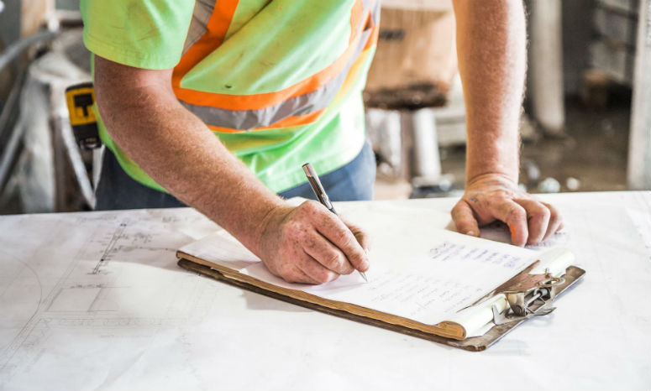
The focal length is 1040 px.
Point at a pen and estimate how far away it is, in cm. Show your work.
Location: (322, 195)
Edge pixels: (305, 164), (367, 281)
Size in pixels = √((367 - 305)² + (281 - 164)²) = 132 px
Physical size ≈ 13.1 cm
Depth = focal length × physical size / size in pixels = 1040 × 13.1 / 132 = 103.2 cm
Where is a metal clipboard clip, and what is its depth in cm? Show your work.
Location: (528, 297)
Edge pixels: (493, 320), (561, 277)
Size in pixels = √((561 - 493)² + (320 - 277)²) = 80 px
Physical size ≈ 7.0 cm
Depth = focal length × physical size / size in pixels = 1040 × 7.0 / 80 = 91.0 cm
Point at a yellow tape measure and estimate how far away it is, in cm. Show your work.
Location: (83, 115)
Edge pixels: (77, 84), (89, 148)
Size in pixels = √((89 - 77)² + (148 - 84)²) = 65 px
Physical size ≈ 7.9 cm
Depth = focal length × physical size / size in pixels = 1040 × 7.9 / 65 = 126.4 cm
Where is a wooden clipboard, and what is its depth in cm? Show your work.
Location: (379, 322)
Edge pixels: (181, 265), (564, 292)
Size in pixels = √((564 - 181)² + (292 - 265)²) = 384 px
Physical size ≈ 33.3 cm
Depth = focal length × physical size / size in pixels = 1040 × 33.3 / 384 = 90.2 cm
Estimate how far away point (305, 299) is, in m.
0.945
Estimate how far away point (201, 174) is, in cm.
100.4
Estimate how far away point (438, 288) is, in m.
0.939
